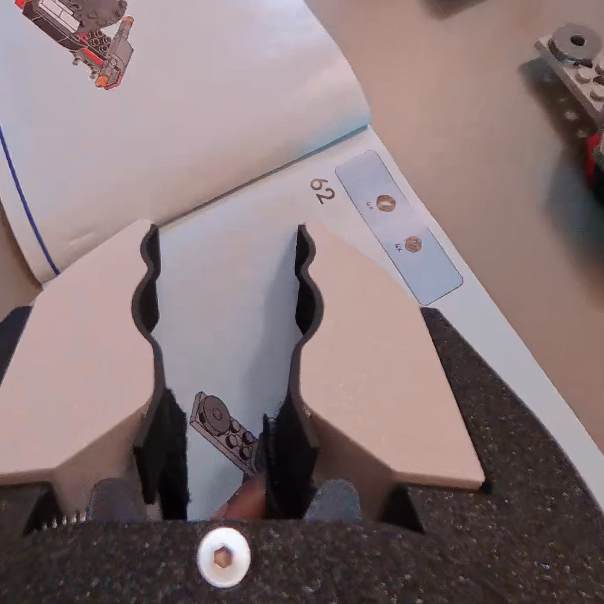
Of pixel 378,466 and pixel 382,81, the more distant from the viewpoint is pixel 382,81.
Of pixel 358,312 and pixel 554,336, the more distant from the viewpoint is pixel 554,336.
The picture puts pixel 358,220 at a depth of 15 centimetres.
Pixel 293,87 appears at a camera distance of 15 centimetres.
